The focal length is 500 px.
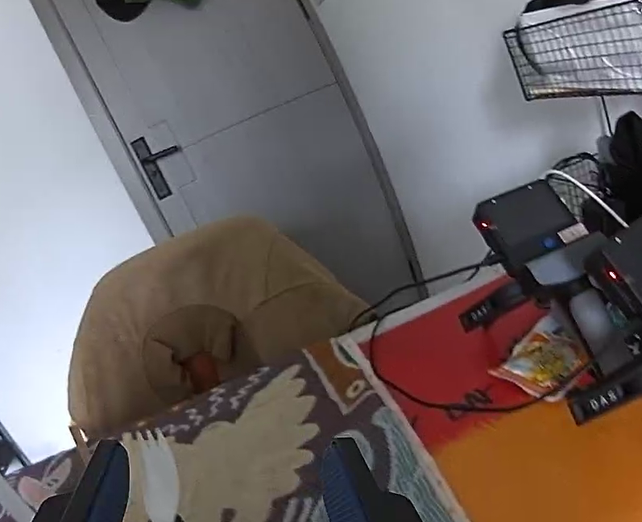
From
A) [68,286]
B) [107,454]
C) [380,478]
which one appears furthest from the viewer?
[68,286]

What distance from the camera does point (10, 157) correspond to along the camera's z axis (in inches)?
59.54

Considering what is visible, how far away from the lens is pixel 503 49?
80.3 cm

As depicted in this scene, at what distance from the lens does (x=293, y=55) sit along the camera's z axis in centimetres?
167.7

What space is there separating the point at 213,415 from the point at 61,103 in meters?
1.449

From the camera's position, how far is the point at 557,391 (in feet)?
1.237

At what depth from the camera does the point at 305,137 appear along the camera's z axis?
175.8 cm

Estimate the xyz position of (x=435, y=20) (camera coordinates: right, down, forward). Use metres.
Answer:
(0.264, -0.517, 0.966)

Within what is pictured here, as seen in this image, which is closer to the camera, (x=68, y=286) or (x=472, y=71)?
(x=472, y=71)

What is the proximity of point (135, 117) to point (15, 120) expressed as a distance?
44.8cm

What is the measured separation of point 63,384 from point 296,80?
4.887ft

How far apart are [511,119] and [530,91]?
351 mm

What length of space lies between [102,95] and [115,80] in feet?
0.224

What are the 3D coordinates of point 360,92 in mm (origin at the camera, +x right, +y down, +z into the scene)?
(154, -590, 1675)

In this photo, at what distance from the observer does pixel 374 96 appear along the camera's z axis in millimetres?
1558

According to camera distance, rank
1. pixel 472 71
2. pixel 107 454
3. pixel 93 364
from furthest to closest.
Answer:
pixel 472 71, pixel 93 364, pixel 107 454

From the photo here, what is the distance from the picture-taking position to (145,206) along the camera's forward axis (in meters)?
1.680

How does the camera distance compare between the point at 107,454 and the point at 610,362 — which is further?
the point at 610,362

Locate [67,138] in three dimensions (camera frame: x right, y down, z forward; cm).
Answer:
(-86.7, -46.0, 155.3)

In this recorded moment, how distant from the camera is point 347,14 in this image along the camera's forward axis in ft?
4.565

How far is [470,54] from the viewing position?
91.9cm

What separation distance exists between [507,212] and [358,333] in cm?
26.1

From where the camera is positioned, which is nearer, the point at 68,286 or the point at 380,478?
the point at 380,478
